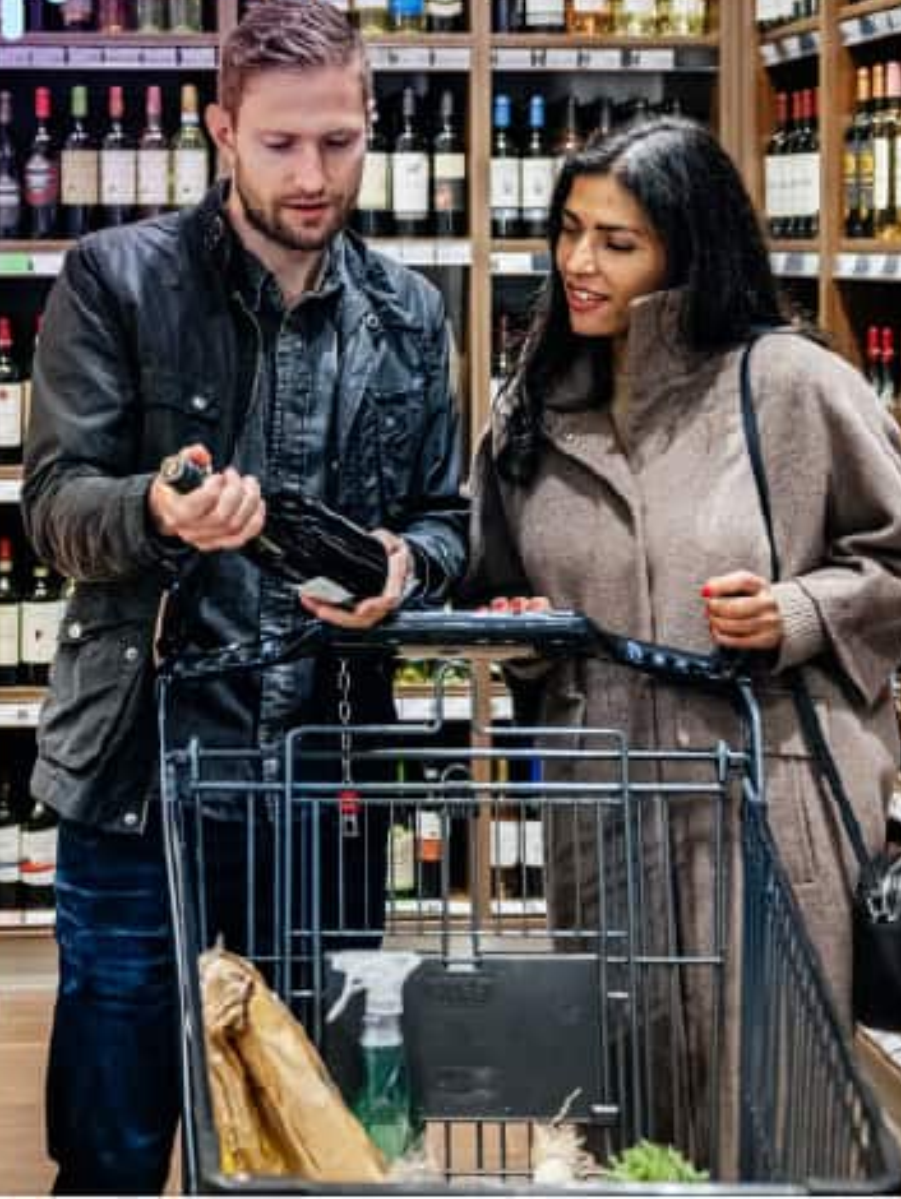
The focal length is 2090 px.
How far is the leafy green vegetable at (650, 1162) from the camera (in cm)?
153.0
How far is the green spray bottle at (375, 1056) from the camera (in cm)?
168.3
